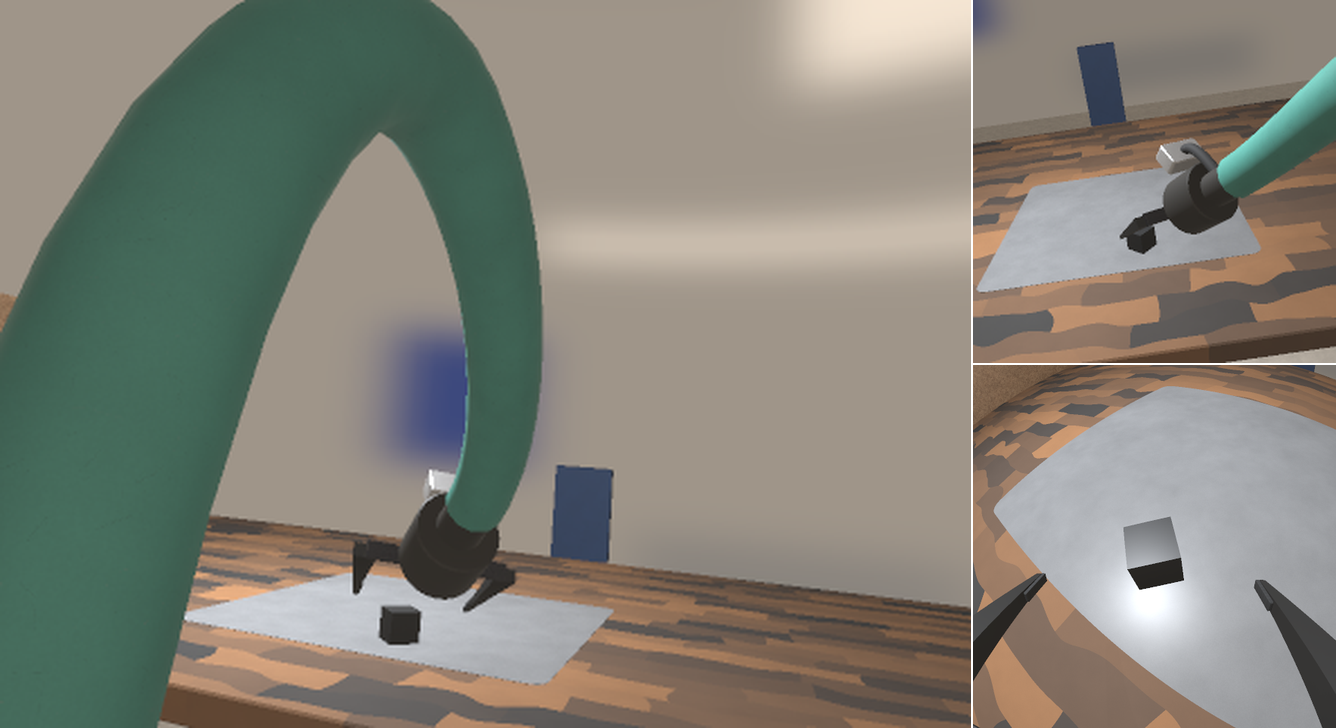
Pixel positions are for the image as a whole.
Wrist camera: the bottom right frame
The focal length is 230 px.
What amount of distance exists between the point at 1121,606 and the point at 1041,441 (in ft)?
1.12

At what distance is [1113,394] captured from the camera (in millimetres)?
411

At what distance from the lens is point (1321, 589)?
0.13 metres

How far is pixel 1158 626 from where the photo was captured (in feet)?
0.47

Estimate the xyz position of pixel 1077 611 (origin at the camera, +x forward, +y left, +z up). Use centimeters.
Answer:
(15.7, 5.7, -4.8)

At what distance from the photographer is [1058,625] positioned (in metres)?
0.15

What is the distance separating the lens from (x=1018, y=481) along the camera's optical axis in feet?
0.91

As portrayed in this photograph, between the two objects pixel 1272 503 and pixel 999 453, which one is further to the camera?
pixel 999 453

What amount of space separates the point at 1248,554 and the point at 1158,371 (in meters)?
0.57

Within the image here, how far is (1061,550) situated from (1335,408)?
523mm

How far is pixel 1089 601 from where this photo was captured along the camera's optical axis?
0.16 meters

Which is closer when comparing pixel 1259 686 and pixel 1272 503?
pixel 1259 686

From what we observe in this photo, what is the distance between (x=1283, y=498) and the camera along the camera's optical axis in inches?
7.21

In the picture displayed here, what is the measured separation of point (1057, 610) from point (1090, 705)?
75 mm

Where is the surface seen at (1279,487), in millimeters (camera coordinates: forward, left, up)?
(191, -120, 58)

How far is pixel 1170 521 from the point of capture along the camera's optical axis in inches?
5.76

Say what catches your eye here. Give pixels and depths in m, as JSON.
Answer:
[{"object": "block", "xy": [1153, 553], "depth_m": 0.135}]
